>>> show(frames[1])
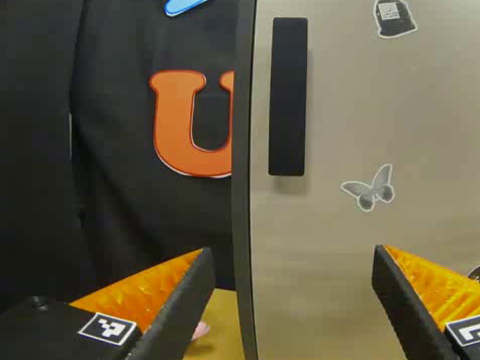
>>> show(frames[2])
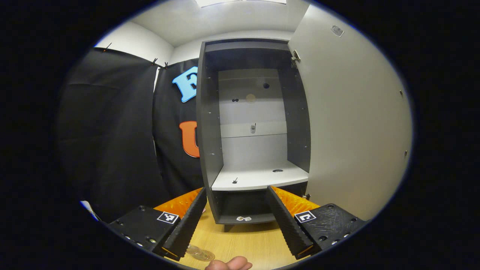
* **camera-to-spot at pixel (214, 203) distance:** 34 centimeters
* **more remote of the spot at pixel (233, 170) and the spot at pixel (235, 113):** The spot at pixel (235, 113)
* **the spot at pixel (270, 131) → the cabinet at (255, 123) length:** 9 centimeters
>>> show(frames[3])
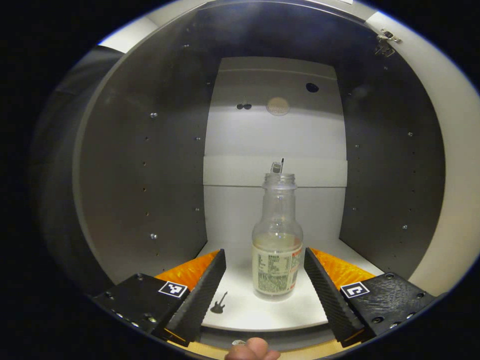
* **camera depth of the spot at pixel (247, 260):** 29 centimeters
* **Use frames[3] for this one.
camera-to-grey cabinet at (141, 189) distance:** 16 centimeters
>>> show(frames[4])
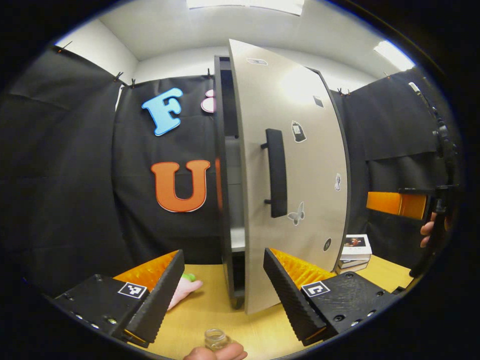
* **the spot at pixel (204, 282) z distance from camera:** 56 centimeters
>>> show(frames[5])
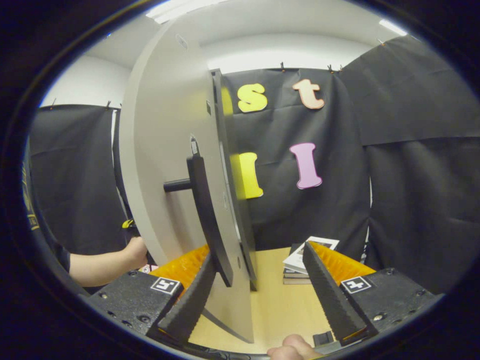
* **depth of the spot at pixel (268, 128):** 93 centimeters
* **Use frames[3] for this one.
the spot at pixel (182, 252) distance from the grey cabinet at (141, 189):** 15 centimeters
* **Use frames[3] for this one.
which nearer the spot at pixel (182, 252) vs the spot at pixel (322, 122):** The spot at pixel (182, 252)
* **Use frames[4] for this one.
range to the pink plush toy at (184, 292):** 41 centimeters
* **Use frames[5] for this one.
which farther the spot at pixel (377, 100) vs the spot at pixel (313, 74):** The spot at pixel (313, 74)
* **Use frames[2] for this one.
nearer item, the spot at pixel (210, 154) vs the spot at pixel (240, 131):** The spot at pixel (210, 154)
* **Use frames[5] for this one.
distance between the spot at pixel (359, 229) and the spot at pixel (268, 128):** 106 centimeters
